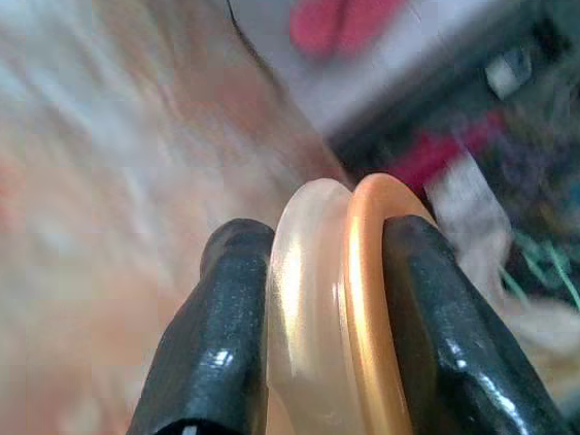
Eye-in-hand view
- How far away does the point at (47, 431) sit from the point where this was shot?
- Approx. 11 centimeters
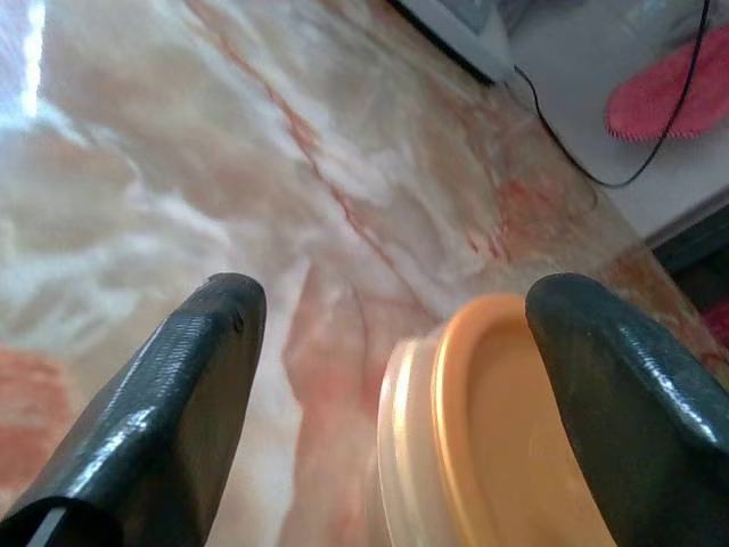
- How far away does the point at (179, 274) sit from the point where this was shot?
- Approx. 16 centimeters
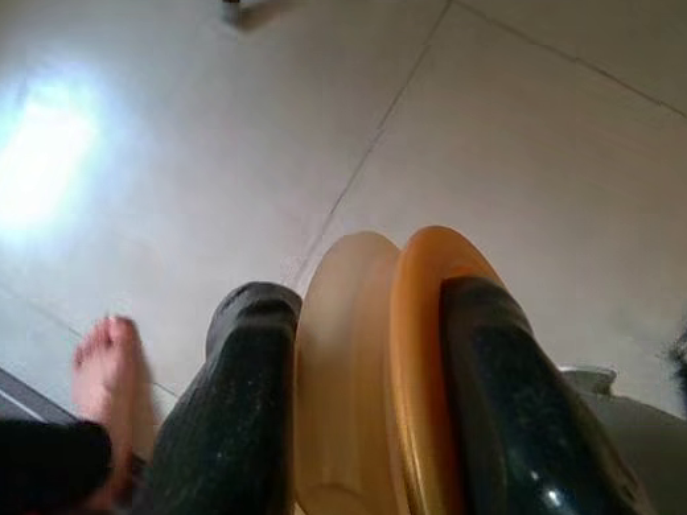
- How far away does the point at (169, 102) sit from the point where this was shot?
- Approx. 69 centimeters
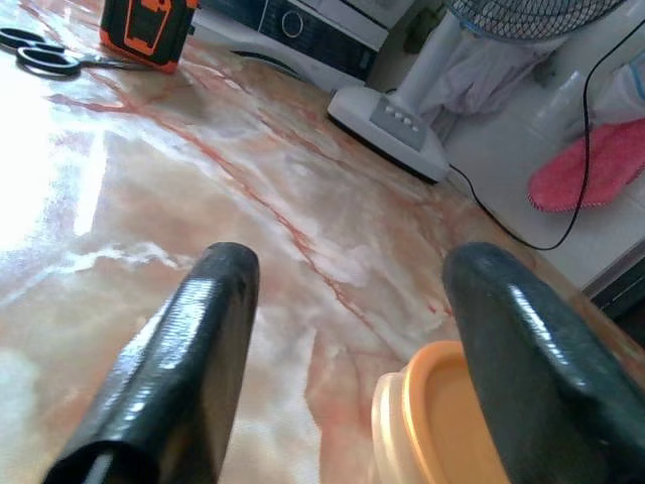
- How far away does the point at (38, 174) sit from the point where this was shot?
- Approx. 24 centimeters
